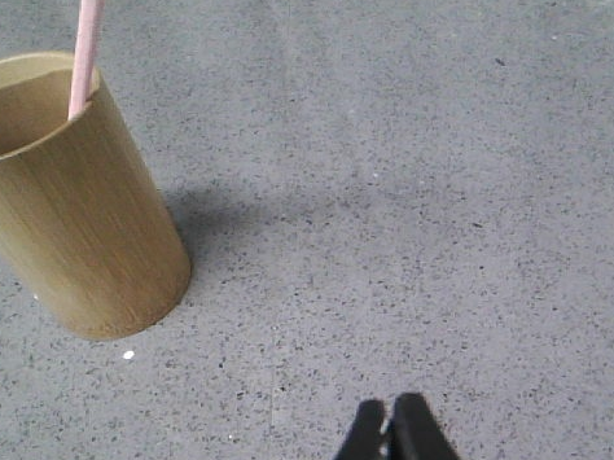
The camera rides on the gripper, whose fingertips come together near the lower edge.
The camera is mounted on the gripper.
The bamboo holder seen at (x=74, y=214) is positioned to the gripper's left.
Relative to the camera, the bamboo holder sits at a depth of twenty-eight centimetres.
